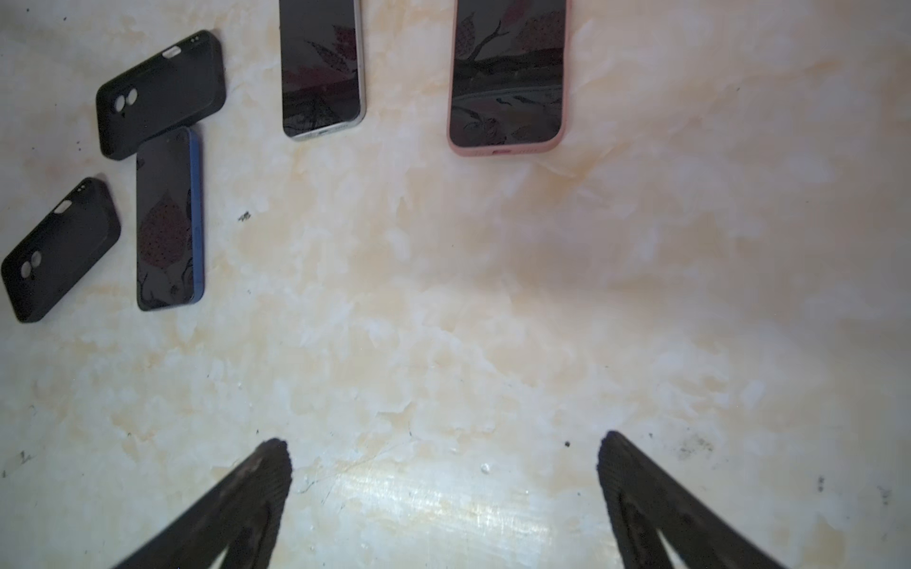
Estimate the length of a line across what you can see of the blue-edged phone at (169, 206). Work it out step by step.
Actual span ≈ 14.9 cm
Edges: (169, 131), (170, 307)
Span in pixels = sqrt((170 - 169)^2 + (307 - 131)^2) = 176 px
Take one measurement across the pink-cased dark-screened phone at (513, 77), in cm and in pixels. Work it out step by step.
Actual span ≈ 7.5 cm
Edges: (450, 76), (568, 79)
Span in pixels = sqrt((568 - 450)^2 + (79 - 76)^2) = 118 px
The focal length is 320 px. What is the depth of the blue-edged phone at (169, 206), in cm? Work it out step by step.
Depth = focal length * actual span / span in pixels = 320 * 14.9 / 176 = 27.1 cm
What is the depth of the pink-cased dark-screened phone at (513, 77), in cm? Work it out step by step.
Depth = focal length * actual span / span in pixels = 320 * 7.5 / 118 = 20.3 cm
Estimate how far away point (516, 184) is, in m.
0.203
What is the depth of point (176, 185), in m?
0.278
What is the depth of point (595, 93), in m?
0.195
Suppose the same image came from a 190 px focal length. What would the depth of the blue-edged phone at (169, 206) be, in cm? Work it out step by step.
Depth = focal length * actual span / span in pixels = 190 * 14.9 / 176 = 16.1 cm
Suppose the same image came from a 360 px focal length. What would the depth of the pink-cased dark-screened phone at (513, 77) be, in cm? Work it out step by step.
Depth = focal length * actual span / span in pixels = 360 * 7.5 / 118 = 22.9 cm
